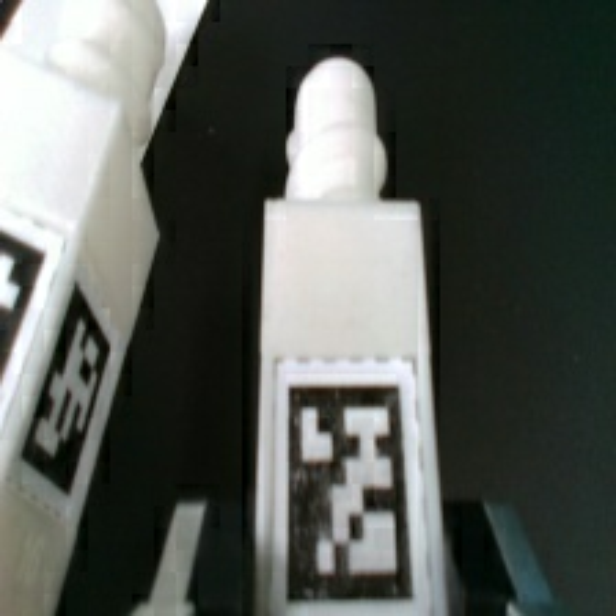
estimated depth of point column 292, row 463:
6.9 cm
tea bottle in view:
N
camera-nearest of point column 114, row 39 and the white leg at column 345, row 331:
the white leg at column 345, row 331
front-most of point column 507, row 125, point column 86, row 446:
point column 86, row 446
